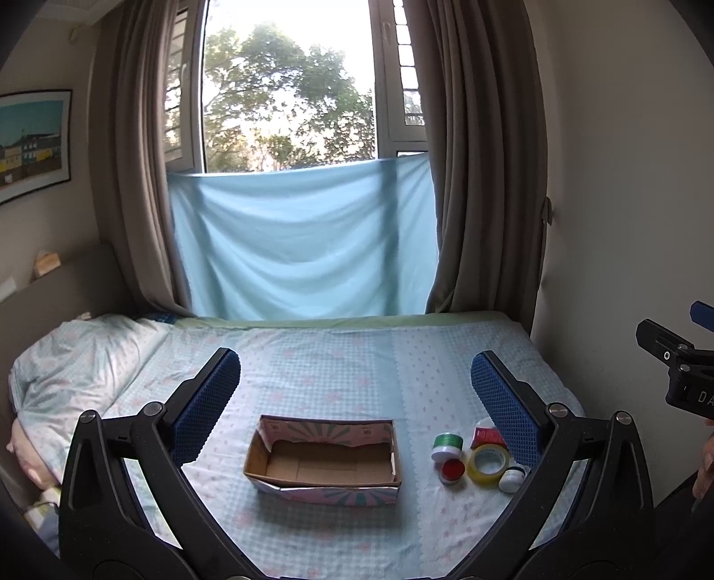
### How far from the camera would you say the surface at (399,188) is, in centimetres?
It's about 113.4 cm away.

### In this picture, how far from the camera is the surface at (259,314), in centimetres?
That's 136.9 cm.

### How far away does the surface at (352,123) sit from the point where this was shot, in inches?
It's 42.4 in away.

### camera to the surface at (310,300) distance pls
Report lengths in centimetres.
I'd say 133.1 cm.

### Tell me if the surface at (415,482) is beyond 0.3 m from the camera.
yes

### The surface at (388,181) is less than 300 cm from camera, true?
yes

